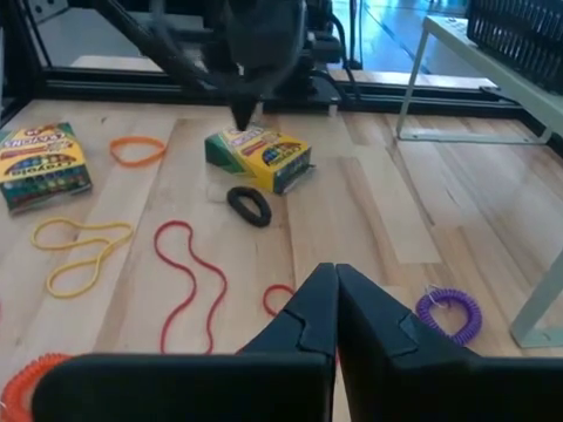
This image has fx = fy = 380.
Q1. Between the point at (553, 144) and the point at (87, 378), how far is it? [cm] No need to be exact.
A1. 64 cm

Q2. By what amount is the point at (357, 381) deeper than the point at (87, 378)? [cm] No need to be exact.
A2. 4 cm

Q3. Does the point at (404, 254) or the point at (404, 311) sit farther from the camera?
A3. The point at (404, 254)

